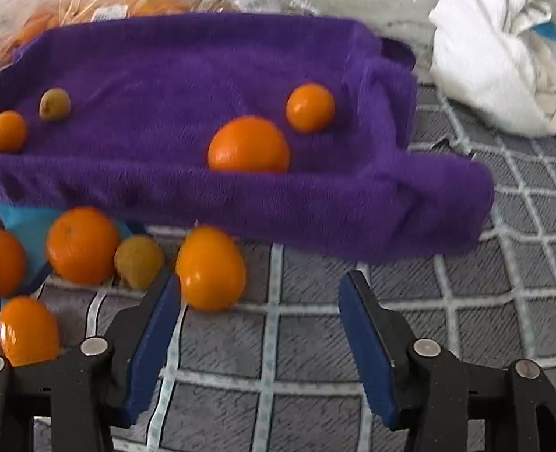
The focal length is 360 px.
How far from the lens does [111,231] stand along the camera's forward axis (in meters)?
0.16

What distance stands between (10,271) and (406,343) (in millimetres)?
183

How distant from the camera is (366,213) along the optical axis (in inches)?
6.37

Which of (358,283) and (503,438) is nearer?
(503,438)

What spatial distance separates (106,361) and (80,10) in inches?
16.84

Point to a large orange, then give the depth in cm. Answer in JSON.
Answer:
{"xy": [249, 146], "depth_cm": 17.2}

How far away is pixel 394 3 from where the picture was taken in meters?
0.33

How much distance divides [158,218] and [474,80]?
0.24m

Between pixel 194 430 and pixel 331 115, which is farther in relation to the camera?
pixel 331 115

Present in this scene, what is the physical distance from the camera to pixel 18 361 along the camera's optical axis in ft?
0.40

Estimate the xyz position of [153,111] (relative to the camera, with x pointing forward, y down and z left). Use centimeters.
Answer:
(24.3, -8.3, 9.1)

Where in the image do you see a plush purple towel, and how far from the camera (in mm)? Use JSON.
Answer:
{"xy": [193, 116], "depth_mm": 238}

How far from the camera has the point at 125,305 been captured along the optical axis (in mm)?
158

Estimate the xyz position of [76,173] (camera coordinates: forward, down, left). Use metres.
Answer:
(0.167, -0.026, 0.106)

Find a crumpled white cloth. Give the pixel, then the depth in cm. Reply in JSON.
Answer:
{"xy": [502, 52], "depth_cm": 20.2}

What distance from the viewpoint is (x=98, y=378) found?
2.67 inches

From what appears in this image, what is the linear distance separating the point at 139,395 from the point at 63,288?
4.85 inches

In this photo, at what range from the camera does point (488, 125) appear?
0.25 meters

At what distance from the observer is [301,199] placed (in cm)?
16.3

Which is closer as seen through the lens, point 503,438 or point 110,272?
point 503,438
